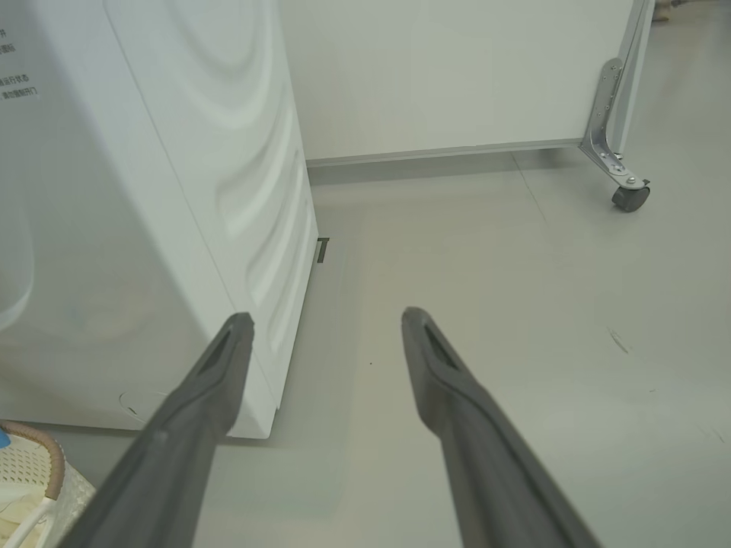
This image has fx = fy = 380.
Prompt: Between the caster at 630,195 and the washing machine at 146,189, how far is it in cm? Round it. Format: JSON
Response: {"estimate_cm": 82}

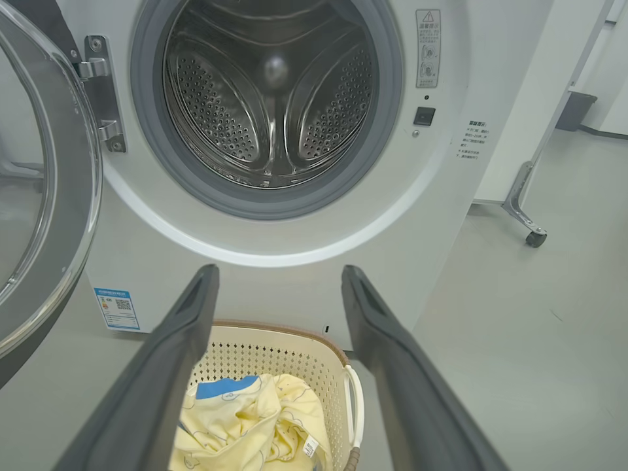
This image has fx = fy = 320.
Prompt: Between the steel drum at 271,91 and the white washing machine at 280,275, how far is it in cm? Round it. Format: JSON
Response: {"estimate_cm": 28}

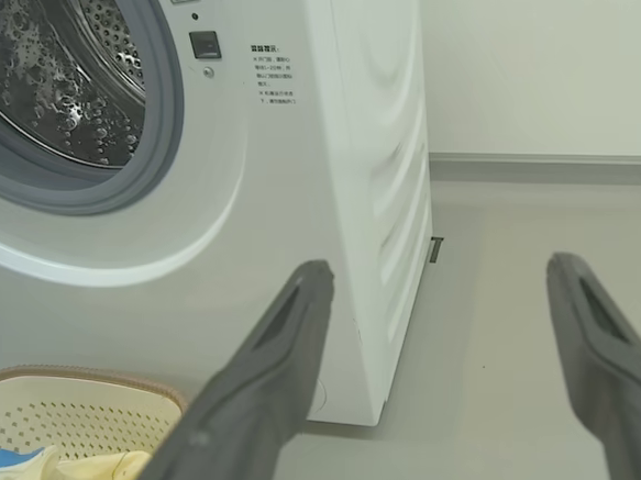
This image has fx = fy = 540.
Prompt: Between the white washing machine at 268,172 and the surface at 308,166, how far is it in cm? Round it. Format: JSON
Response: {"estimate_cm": 4}

